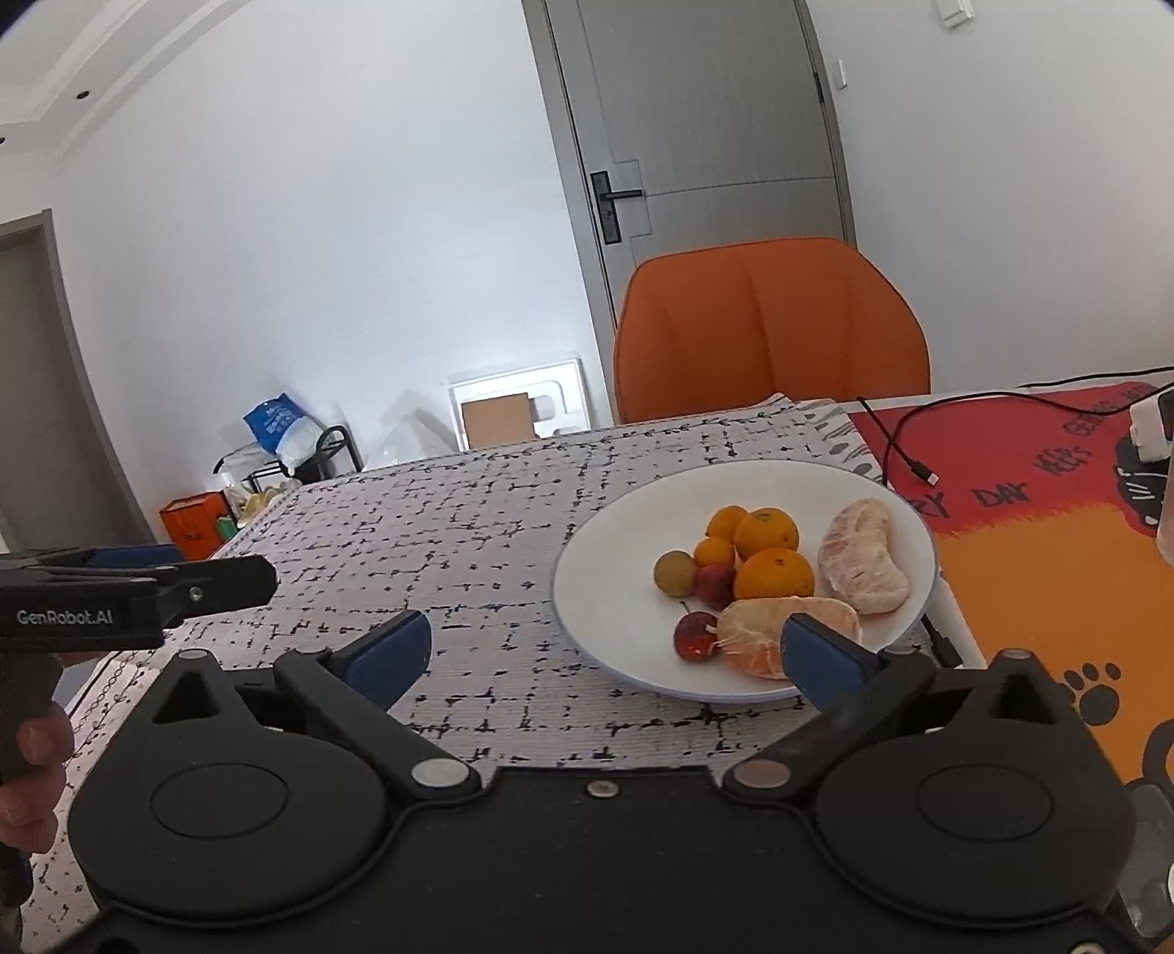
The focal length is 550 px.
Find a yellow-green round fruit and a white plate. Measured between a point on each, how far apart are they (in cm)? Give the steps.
Yellow-green round fruit: pixel (673, 572), depth ≈ 30.2 cm
White plate: pixel (609, 558), depth ≈ 32.5 cm
Offset across the image ≈ 3.6 cm
Depth offset = 32.5 − 30.2 = 2.3 cm
Distance = √(offset across the image² + depth offset²) = √(3.6² + 2.3²) = 4.3 cm
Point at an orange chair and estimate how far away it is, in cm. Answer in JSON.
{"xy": [767, 331], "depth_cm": 78.4}
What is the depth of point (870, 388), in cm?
73.0
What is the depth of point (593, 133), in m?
1.426
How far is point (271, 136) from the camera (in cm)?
143.3
